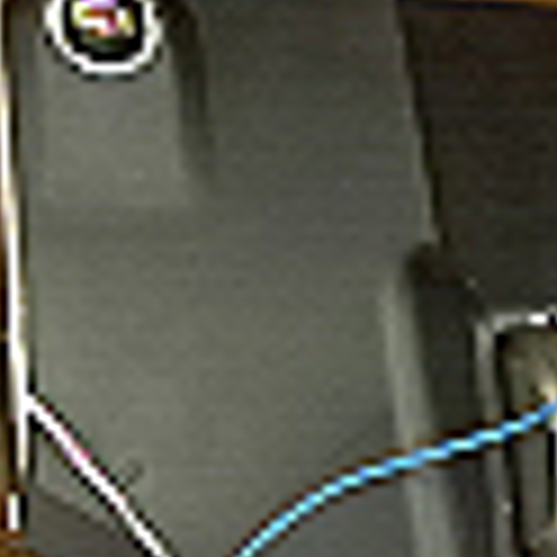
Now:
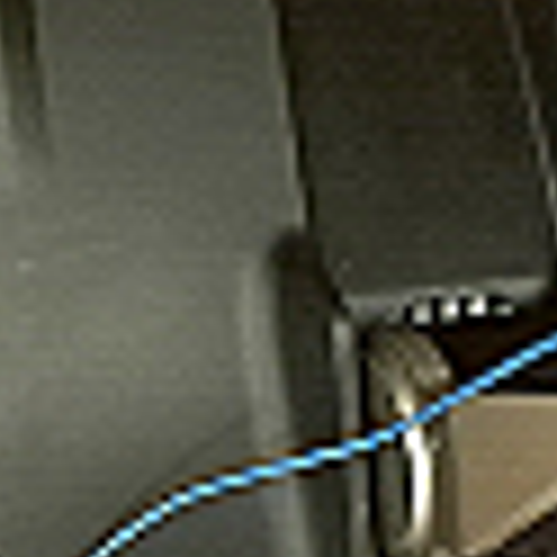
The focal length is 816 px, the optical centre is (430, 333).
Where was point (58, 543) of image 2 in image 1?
[221, 529]
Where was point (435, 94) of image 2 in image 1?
[546, 131]
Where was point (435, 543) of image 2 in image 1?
out of view
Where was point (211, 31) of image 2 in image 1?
[353, 70]
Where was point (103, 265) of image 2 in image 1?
[261, 273]
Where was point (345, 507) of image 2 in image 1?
[488, 501]
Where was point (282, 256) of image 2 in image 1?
[419, 267]
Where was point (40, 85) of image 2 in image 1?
[209, 115]
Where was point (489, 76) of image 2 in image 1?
out of view
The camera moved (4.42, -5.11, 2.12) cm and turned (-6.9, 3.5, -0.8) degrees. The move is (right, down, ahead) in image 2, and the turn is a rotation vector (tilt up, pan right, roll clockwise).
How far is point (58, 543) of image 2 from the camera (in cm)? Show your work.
Same point in image 1: (221, 529)
Lens distortion: small
Corrected for the turn = (221, 529) rotated by (6.9, -3.5, 0.8) degrees = (170, 427)
Parallax in y = 427 − 543 = -116 px
Pixels from centre = 427 − 333 = 94 px
Depth = (focal length × move down − pixels from centre × move ahead) / parallax = (816 × (-5.11) − 94 × 2.12) / (-116) = (-4169.76 − 199.28) / (-116) = -4369.04 / (-116) = 37.7 cm
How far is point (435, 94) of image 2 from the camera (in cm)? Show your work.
Same point in image 1: (546, 131)
Lens distortion: small
Corrected for the turn = (546, 131) rotated by (6.9, -3.5, 0.8) degrees = (502, 26)
Parallax in y = 26 − 94 = -68 px
Pixels from centre = 26 − 333 = -307 px
Depth = (focal length × move down − pixels from centre × move ahead) / parallax = (816 × (-5.11) − (-307) × 2.12) / (-68) = (-4169.76 − (-650.84)) / (-68) = -3518.92 / (-68) = 51.7 cm
